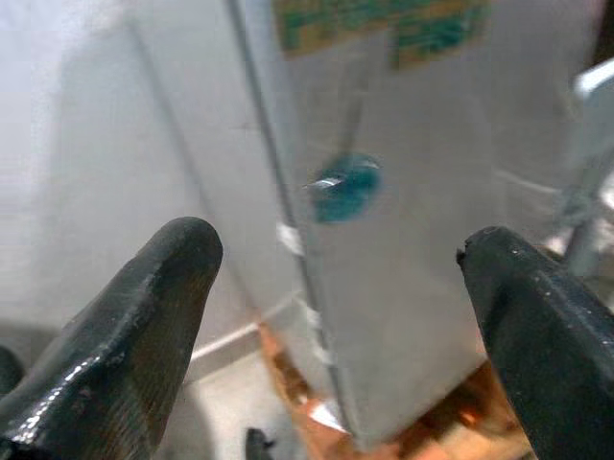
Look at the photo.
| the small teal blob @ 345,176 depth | 13.7in |
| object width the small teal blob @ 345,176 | 3.0in |
